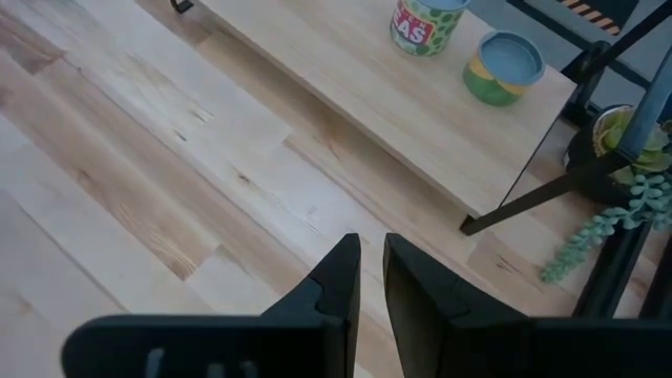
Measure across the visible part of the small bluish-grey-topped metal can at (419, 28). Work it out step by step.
Physical size ≈ 6.4 cm
Opposite edges: (391, 28), (455, 28)
Size in pixels = 455 - 391 = 64 px
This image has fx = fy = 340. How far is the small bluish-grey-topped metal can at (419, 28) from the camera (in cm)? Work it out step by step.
Distance = focal length × physical size / size in pixels = 340 × 6.4 / 64 = 34.0 cm
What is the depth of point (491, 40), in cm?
33.7
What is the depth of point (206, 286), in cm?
30.2
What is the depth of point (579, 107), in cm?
39.0
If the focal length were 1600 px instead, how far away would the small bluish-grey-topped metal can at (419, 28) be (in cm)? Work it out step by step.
Distance = focal length × physical size / size in pixels = 1600 × 6.4 / 64 = 160.0 cm
